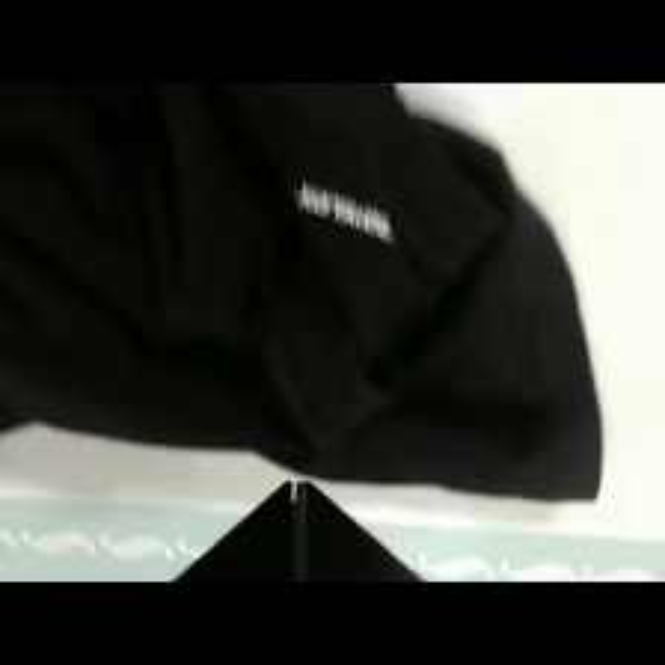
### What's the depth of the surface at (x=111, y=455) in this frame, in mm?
roughly 308 millimeters

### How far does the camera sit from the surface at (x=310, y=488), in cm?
roughly 18.9 centimeters

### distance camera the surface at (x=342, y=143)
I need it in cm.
roughly 27.2 centimeters

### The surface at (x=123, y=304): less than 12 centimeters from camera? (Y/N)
N

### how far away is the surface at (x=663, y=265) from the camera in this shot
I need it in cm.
roughly 28.4 centimeters

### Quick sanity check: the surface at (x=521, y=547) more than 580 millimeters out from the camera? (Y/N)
N

